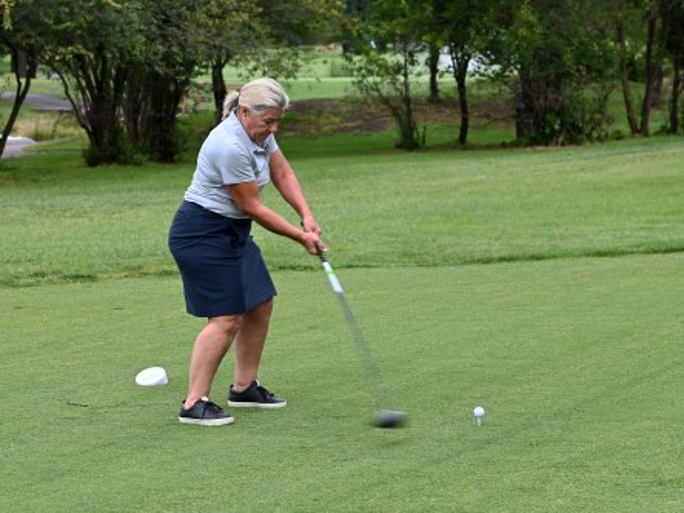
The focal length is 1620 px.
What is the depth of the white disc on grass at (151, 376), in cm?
893.0
